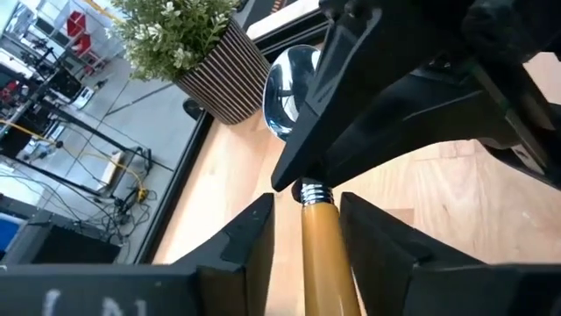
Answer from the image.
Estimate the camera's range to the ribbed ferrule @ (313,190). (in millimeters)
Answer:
115mm
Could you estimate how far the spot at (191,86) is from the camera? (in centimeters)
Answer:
41.1cm
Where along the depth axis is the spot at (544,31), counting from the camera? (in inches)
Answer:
3.3in
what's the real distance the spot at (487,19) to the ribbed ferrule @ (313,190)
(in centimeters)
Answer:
8.0cm
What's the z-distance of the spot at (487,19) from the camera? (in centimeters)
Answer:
8.5cm
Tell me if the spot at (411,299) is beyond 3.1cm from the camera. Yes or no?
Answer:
yes
